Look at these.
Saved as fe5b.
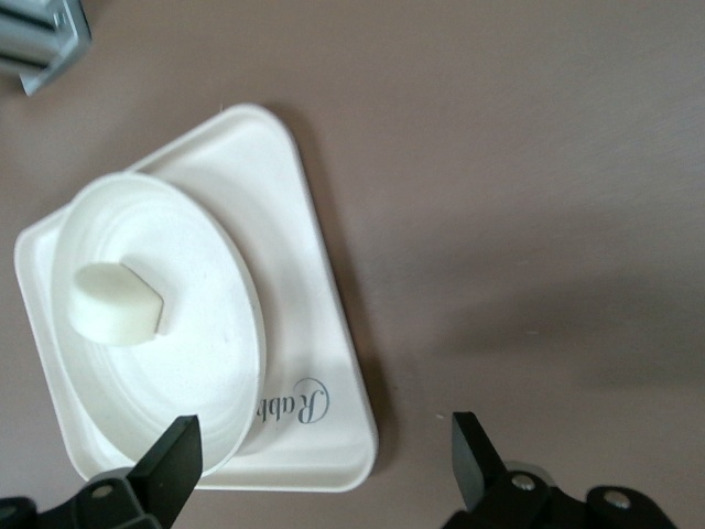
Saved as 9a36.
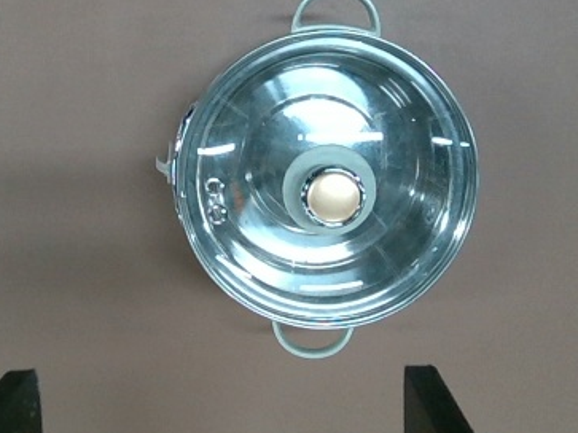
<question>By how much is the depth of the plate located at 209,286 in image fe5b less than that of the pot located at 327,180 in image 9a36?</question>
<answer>167 mm</answer>
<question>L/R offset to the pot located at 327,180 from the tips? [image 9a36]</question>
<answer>right by 59 mm</answer>
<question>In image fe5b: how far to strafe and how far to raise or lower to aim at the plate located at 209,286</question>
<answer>left by 82 mm and up by 34 mm</answer>
